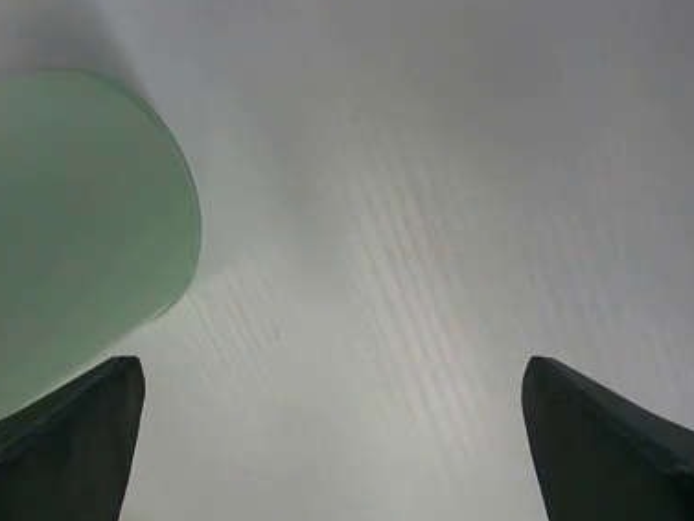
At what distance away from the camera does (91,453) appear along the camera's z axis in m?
0.119

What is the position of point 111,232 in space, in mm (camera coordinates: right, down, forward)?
(-72, -8, 219)

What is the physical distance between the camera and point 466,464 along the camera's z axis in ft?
0.842

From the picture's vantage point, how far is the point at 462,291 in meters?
0.236

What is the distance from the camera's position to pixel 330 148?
23.5cm

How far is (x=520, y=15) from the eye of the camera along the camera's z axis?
0.666ft

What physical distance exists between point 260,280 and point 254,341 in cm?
2.5

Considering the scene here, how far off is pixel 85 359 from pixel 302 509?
0.381 feet

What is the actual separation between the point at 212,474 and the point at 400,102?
176 mm

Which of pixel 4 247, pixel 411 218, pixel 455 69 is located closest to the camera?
pixel 4 247

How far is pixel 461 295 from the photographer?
9.31 inches

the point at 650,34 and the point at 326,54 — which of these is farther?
the point at 326,54

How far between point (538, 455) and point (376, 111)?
124 mm

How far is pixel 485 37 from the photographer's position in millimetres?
208

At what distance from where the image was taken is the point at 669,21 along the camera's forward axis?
7.52 inches

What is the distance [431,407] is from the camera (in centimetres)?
25.4

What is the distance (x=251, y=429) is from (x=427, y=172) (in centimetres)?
12.9

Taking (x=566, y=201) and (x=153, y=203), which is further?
(x=153, y=203)

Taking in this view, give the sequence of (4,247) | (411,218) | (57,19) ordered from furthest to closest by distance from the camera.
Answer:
(57,19) > (411,218) > (4,247)

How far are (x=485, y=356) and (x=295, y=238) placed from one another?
76 mm

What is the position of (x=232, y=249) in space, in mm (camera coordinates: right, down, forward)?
(-41, -4, 262)

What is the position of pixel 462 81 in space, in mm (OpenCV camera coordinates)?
(34, -52, 214)
